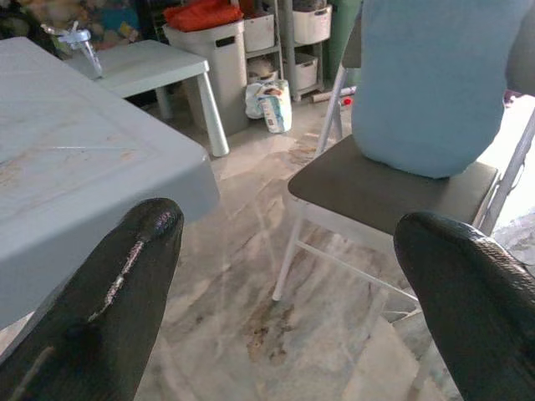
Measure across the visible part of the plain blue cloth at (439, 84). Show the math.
True size ≈ 26.6 cm
Opposite edges: (361, 77), (503, 91)
Apparent size = sqrt((503 - 361)^2 + (91 - 77)^2) = 143 px
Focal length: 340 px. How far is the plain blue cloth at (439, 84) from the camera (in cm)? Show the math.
Depth = focal length * true size / apparent size = 340 * 26.6 / 143 = 63.2 cm
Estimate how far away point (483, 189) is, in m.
0.687
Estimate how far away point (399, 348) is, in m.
0.850
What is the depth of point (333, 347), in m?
0.866
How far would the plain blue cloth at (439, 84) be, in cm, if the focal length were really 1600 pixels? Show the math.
Depth = focal length * true size / apparent size = 1600 * 26.6 / 143 = 297.6 cm
